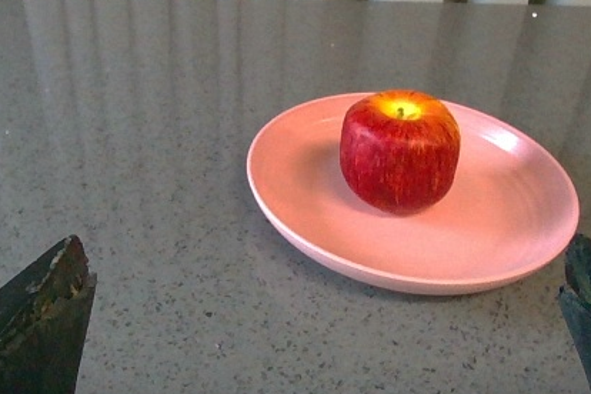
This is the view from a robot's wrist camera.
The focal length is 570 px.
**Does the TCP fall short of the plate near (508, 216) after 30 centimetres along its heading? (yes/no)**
no

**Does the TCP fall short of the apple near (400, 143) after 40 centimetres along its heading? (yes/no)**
no

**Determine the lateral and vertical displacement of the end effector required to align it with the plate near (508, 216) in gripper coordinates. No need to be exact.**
right 5 inches, down 6 inches

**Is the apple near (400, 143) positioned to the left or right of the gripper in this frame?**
right

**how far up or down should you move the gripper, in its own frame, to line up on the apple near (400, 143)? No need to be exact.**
down 4 inches

